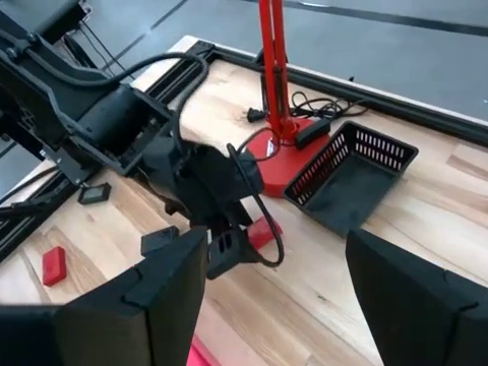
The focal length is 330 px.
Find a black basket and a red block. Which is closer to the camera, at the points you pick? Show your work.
Black basket: at (341, 186), depth ≈ 48.8 cm
Red block: at (54, 259), depth ≈ 57.5 cm
Compare the depths: 48.8 < 57.5
Closer: black basket
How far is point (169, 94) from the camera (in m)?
0.75
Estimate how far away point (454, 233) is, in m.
0.40
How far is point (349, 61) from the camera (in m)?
1.95
